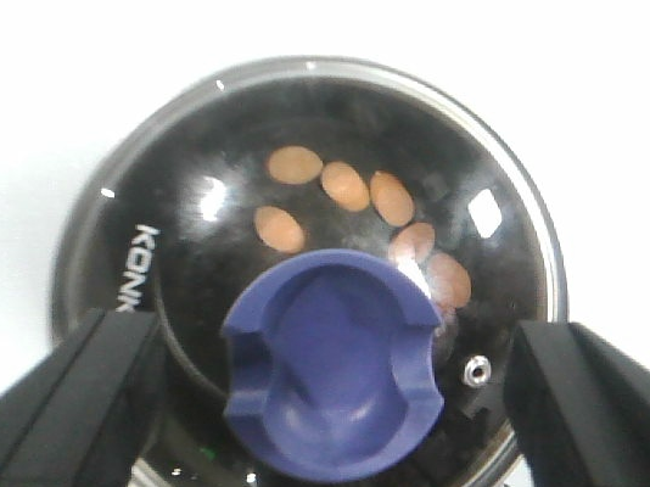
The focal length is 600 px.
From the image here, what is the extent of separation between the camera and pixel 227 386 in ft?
0.914

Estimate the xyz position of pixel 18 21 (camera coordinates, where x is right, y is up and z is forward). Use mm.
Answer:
(-135, 98, 265)

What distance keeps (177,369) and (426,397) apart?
0.146m

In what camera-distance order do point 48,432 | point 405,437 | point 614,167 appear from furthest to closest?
point 614,167
point 405,437
point 48,432

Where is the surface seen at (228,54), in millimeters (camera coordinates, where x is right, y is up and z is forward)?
(-44, 87, 273)

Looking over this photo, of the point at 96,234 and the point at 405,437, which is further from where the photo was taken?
the point at 96,234

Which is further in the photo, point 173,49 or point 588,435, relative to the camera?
point 173,49

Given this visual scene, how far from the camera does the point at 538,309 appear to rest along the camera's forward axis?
211 mm

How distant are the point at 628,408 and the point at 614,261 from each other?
24.5 cm

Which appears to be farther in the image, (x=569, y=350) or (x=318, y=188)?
(x=318, y=188)

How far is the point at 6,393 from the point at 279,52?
22.2 centimetres

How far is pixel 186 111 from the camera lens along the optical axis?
0.607ft

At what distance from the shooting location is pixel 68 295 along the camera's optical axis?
194mm

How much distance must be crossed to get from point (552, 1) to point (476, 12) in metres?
0.037

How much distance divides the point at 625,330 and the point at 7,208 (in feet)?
0.991

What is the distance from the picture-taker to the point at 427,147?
222 mm

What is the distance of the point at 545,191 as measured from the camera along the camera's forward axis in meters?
0.293

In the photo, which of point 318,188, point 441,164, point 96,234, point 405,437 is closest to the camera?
point 405,437

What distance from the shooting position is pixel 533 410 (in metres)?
0.094

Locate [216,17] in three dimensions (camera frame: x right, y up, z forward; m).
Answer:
(-0.050, 0.103, 0.272)

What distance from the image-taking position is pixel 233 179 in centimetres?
26.7

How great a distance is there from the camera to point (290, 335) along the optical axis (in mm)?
156

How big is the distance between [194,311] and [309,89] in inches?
4.91
